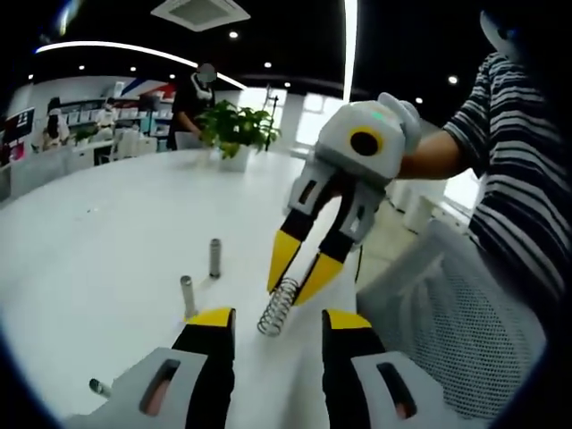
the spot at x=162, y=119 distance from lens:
3.36 meters.
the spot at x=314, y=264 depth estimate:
0.14 meters.
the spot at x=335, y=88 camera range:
3.64 meters.
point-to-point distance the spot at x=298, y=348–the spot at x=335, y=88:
4.98 meters.
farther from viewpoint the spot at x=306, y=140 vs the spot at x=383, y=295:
The spot at x=306, y=140.
